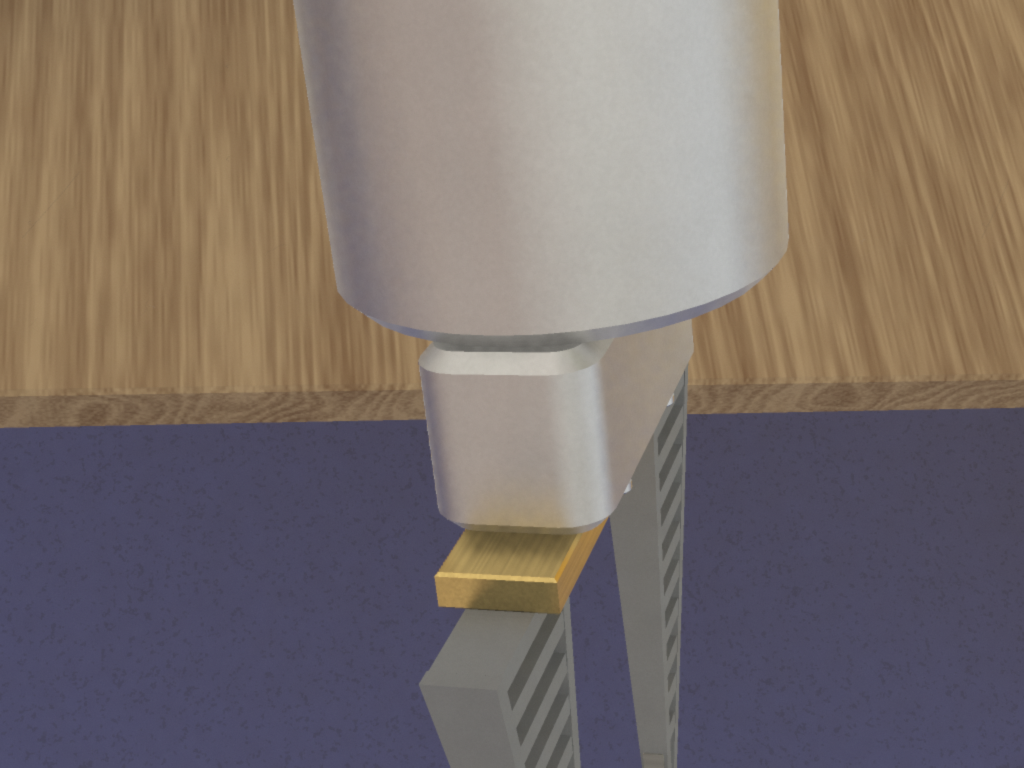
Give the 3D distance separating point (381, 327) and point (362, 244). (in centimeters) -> 42 centimetres
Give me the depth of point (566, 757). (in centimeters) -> 27 centimetres
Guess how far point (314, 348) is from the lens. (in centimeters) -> 66 centimetres
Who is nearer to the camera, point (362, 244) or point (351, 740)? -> Point (362, 244)
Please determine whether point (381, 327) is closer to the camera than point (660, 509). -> Nope
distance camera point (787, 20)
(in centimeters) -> 78 centimetres
